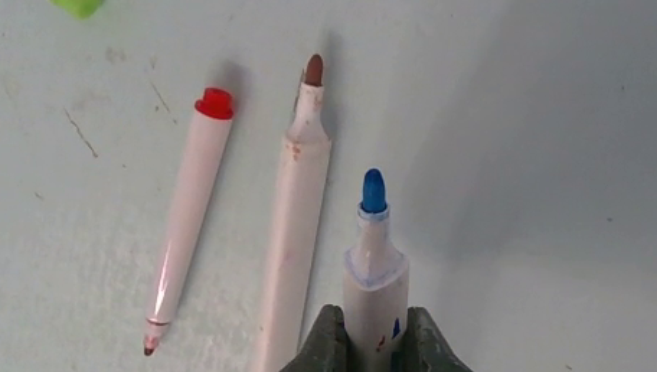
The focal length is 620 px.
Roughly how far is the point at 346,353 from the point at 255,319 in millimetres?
73

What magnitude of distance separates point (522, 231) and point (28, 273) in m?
0.155

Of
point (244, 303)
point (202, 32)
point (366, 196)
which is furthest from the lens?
point (244, 303)

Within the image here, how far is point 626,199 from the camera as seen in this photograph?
141 mm

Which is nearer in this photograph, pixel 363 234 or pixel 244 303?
pixel 363 234

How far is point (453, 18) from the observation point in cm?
14.2

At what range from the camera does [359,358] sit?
0.120 m

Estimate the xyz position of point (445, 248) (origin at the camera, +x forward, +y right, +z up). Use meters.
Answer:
(0.159, 0.031, -0.016)

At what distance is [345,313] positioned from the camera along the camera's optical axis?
4.74 inches

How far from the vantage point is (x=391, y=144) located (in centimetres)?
15.5

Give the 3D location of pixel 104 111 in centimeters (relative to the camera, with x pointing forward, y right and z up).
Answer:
(17.8, -6.1, 2.0)

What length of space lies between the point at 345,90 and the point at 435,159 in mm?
28

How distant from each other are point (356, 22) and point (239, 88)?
3.5cm

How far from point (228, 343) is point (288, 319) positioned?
0.090ft

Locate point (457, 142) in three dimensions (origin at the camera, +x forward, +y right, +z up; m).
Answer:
(0.150, 0.031, 0.010)

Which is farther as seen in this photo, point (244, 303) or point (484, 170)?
point (244, 303)

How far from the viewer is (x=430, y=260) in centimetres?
16.1

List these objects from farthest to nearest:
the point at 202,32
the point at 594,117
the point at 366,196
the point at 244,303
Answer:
1. the point at 244,303
2. the point at 202,32
3. the point at 594,117
4. the point at 366,196

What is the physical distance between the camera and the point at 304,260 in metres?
0.168

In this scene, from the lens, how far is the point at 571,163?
14.3 cm

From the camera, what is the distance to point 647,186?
139 mm

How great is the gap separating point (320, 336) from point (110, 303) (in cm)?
10.4

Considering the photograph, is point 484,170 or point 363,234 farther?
point 484,170
